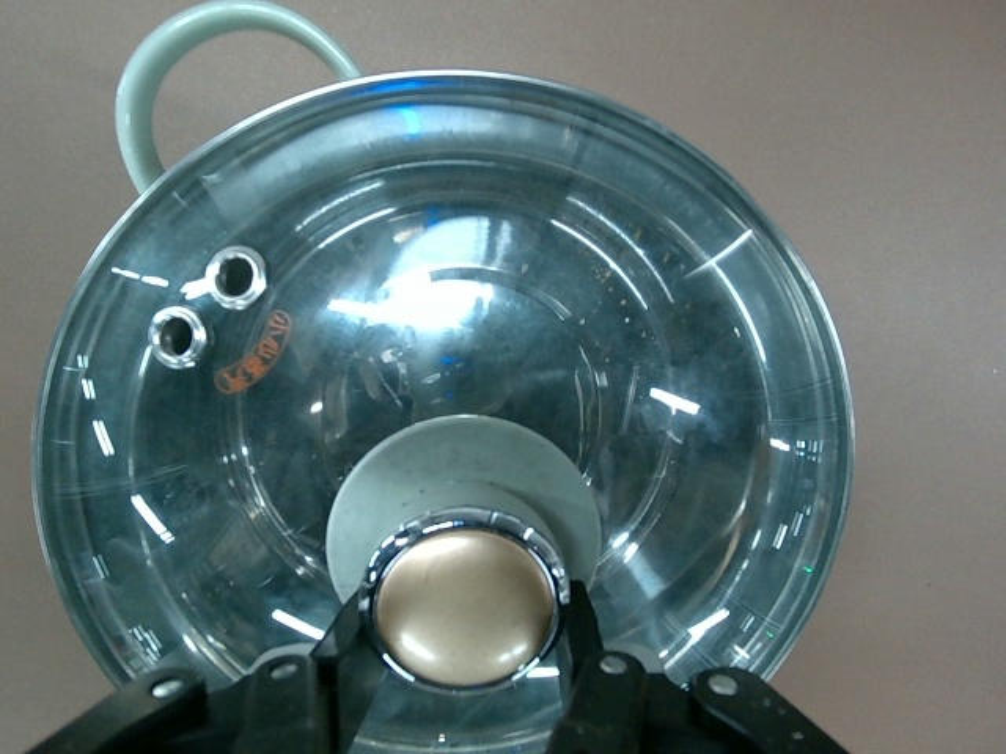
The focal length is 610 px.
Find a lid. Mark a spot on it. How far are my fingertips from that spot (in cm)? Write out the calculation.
Where the fingertips would meet: at (469, 614), depth ≈ 16.4 cm
Lid: at (403, 250), depth ≈ 18.0 cm
Forward = object depth − fingertip depth = 18.0 − 16.4 = 1.6 cm
Right of the fingertips ≈ -2.1 cm
Down from the fingertips ≈ -10.2 cm
Total distance = √(forward² + right² + down²) = √(1.6² + (-2.1)² + (-10.2)²) = 10.5 cm
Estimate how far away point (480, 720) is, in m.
0.203
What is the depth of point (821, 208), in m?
0.314
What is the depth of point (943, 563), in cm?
36.8
